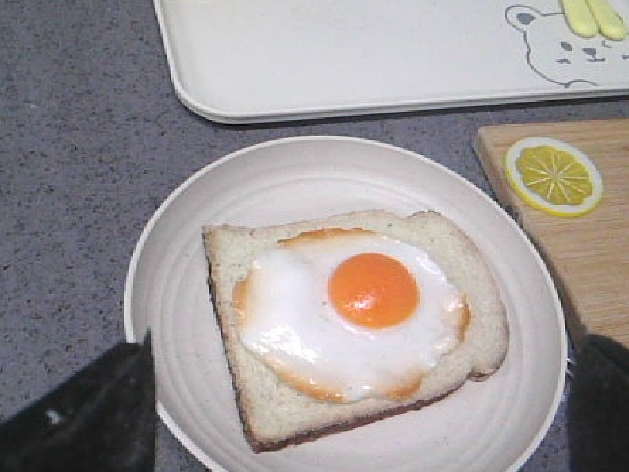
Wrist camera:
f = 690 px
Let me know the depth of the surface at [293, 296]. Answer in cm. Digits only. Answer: 30.8
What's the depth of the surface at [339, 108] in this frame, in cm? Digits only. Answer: 41.8
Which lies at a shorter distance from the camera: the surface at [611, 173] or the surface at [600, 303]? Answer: surface at [600, 303]
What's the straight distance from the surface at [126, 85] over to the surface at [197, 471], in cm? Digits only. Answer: 22.6
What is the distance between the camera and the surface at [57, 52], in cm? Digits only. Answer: 41.5
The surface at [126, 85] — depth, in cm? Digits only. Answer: 40.8
